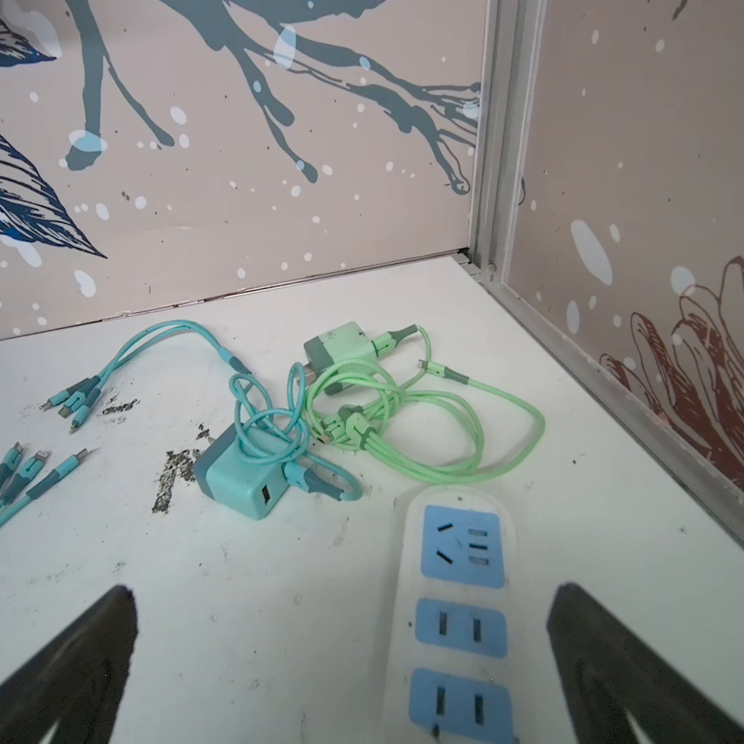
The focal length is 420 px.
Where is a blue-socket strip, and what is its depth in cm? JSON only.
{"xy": [461, 535], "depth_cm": 19.1}
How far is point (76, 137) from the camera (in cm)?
38.8
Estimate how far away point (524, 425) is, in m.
0.28
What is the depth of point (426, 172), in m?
0.46
